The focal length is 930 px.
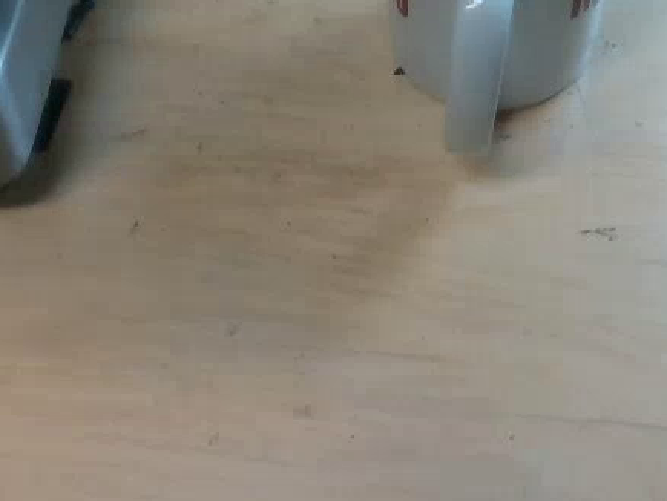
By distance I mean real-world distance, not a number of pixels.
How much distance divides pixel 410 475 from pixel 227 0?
221mm

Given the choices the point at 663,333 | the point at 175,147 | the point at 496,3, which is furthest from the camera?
the point at 175,147

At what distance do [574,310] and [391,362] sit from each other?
0.06m

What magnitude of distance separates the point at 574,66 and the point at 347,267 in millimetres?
116

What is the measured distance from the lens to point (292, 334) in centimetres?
31.3

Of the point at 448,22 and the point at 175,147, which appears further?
the point at 175,147

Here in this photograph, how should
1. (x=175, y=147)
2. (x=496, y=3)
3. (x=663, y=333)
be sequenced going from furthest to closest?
(x=175, y=147), (x=663, y=333), (x=496, y=3)

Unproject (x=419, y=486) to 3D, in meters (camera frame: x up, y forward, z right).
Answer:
(-0.072, 0.281, 0.026)

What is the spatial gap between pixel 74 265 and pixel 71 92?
0.08 m

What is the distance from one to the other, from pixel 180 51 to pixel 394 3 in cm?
9.6

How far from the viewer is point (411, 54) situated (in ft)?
1.17

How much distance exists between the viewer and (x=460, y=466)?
0.930 ft

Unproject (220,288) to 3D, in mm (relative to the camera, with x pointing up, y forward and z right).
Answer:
(-13, 325, -39)

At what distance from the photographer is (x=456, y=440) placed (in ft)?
0.94

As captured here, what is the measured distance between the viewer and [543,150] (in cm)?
34.4

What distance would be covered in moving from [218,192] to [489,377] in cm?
12.2

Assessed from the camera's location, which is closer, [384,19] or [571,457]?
[571,457]

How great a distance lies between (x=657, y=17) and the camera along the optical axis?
1.226 ft

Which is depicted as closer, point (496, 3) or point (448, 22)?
point (496, 3)

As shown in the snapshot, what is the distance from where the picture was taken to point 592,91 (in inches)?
14.05

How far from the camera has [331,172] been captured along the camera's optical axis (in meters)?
0.35

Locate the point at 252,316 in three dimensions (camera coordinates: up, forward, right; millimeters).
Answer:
(-22, 318, -28)

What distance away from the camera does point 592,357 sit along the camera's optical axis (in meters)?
0.30
